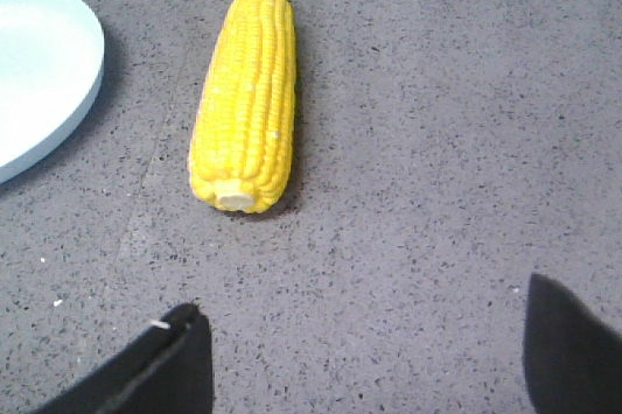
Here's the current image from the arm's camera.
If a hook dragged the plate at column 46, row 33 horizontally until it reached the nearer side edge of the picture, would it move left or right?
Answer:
Left
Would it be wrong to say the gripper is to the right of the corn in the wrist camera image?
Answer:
No
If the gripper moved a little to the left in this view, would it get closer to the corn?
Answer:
Yes
